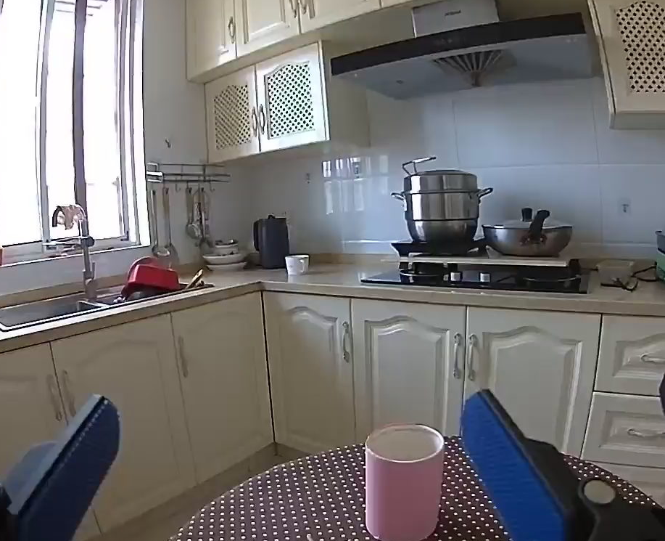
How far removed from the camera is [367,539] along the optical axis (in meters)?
0.417

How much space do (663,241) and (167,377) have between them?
1659 mm

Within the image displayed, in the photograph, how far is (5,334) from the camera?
3.132 ft

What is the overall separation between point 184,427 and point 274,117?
1.354m

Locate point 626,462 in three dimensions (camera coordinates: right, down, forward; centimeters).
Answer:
(87.9, 54.8, 101.2)

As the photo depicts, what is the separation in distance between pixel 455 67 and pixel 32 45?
1.755 m

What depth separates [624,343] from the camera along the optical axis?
1.009 metres

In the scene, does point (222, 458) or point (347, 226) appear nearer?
point (222, 458)

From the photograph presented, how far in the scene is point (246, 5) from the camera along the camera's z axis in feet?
5.762

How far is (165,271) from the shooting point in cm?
160.1

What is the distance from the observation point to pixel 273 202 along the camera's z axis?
7.892 ft

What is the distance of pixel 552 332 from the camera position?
1129 mm

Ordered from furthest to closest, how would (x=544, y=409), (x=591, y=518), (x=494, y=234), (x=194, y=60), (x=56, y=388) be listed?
(x=194, y=60) → (x=494, y=234) → (x=544, y=409) → (x=56, y=388) → (x=591, y=518)

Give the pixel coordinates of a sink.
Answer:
(51,307)

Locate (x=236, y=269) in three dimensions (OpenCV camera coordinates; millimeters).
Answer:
(-455, -4, 2081)

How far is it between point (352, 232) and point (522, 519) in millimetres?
2089

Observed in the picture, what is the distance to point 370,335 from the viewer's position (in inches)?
58.39

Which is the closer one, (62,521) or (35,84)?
(62,521)

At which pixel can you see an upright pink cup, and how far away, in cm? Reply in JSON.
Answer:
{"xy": [403, 483], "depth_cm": 39.5}
